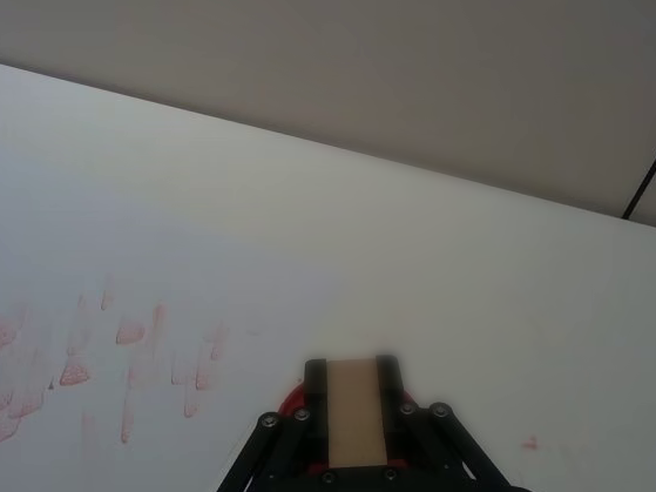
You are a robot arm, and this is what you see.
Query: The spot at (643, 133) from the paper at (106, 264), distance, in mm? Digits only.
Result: 378
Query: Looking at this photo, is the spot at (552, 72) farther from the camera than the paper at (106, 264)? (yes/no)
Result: Yes.
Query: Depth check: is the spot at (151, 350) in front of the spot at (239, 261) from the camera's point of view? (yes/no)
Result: Yes.
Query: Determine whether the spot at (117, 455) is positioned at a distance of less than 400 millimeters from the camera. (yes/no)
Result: Yes.
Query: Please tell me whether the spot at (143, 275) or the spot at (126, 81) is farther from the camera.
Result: spot at (126, 81)
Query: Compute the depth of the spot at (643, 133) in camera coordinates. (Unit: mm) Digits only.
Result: 332
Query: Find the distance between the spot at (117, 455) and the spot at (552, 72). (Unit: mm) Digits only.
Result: 361
